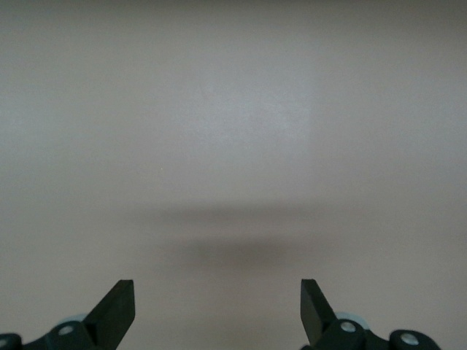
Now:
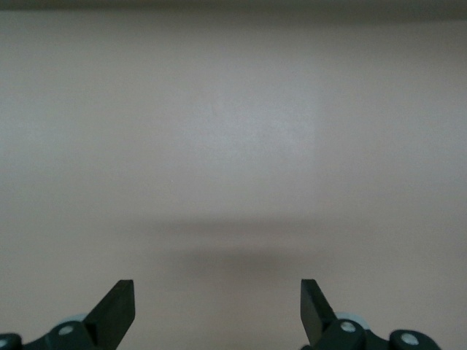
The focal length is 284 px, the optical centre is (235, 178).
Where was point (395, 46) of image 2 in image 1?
[395, 20]
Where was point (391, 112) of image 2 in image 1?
[390, 92]
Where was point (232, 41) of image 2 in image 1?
[221, 18]
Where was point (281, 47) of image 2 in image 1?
[273, 24]
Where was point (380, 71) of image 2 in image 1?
[378, 47]
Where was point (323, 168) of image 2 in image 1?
[319, 152]
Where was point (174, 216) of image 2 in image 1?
[165, 206]
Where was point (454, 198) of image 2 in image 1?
[456, 181]
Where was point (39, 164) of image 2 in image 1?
[22, 154]
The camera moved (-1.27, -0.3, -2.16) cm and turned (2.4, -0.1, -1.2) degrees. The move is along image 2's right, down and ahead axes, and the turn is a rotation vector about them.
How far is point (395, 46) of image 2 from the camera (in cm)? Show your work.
In image 1: (395, 20)
Lens distortion: small
With the camera's turn undone = (395, 20) rotated by (-2.4, 0.1, 1.2) degrees = (395, 38)
Shift in y = 38 - 46 = -8 px, too small to triangulate
Depth by eye ~ 52.2 cm
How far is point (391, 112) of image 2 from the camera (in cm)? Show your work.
In image 1: (390, 92)
Lens distortion: small
With the camera's turn undone = (390, 92) rotated by (-2.4, 0.1, 1.2) degrees = (390, 108)
Shift in y = 108 - 112 = -4 px, too small to triangulate
Depth by eye ~ 52.7 cm
